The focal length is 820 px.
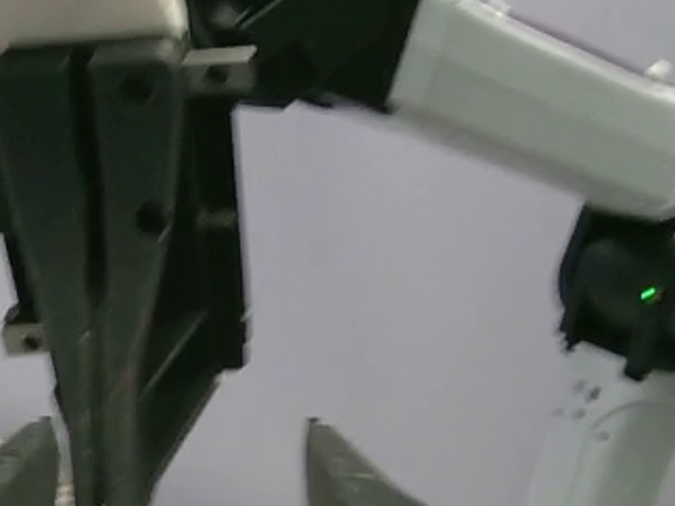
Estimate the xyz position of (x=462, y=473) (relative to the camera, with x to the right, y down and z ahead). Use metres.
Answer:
(0.122, 0.217, 0.810)

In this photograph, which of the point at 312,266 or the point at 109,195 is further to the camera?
the point at 312,266

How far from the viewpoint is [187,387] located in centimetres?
23.4

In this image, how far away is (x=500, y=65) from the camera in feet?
1.157

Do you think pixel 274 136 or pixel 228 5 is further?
pixel 274 136

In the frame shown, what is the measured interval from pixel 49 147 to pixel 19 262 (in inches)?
2.13

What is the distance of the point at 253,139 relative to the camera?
2.773 ft

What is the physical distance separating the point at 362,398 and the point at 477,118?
0.515 meters

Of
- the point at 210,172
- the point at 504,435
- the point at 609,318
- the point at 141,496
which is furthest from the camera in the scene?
the point at 504,435

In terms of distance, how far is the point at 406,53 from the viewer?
1.075 feet

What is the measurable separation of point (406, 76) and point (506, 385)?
1.736ft

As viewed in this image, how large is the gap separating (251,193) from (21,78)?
648 mm

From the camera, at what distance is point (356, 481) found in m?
0.113

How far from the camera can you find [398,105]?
1.092 feet

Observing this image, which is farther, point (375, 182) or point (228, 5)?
point (375, 182)

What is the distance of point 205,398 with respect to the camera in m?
0.239

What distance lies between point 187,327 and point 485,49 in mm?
184

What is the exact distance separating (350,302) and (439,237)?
10.7 centimetres

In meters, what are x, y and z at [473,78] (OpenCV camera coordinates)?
(0.053, -0.069, 0.348)

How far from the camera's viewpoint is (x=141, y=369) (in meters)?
0.197

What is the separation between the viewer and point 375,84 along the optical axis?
1.063 feet

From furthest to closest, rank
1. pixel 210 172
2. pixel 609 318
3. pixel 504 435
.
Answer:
pixel 504 435, pixel 609 318, pixel 210 172

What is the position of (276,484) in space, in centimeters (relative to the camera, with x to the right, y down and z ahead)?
(-6.3, 24.2, 84.3)
